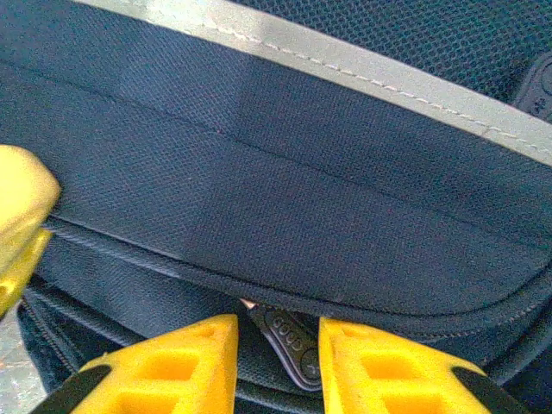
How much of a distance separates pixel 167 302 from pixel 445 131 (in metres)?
0.089

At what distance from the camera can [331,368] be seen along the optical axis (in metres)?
0.075

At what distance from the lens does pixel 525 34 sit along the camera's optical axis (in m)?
0.076

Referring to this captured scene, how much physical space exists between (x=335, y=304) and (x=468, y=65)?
2.57 inches

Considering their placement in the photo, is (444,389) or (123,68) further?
(123,68)

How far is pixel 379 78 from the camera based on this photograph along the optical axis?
0.077 m

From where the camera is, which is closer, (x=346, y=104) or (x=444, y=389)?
(x=444, y=389)

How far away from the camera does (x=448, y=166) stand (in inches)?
3.17

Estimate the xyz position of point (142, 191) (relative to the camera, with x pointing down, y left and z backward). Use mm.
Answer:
(-3, 35, -86)

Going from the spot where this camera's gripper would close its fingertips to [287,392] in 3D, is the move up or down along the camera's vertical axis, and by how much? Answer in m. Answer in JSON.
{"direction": "down", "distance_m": 0.020}

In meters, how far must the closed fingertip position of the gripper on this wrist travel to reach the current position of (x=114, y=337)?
0.052

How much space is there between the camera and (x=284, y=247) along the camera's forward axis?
0.286 feet

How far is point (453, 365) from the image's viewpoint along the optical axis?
2.54 inches

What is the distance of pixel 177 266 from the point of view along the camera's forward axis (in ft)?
0.286

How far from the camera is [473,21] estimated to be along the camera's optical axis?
0.251ft

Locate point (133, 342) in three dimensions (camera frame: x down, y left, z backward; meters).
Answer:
(0.042, 0.044, -0.102)

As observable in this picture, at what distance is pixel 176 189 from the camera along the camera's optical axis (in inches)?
3.35

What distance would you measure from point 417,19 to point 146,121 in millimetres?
69

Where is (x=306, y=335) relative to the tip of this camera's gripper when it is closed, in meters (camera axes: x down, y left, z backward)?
(0.001, -0.007, 0.000)

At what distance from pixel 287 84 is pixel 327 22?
0.017m

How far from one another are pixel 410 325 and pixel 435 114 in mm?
52

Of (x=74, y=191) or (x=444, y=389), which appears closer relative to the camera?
(x=444, y=389)

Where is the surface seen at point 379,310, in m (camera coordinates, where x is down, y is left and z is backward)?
(0.028, -0.026, -0.088)

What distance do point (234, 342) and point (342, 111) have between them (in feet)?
0.203

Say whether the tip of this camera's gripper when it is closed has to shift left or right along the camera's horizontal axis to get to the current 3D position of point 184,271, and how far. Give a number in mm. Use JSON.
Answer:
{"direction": "left", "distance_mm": 25}
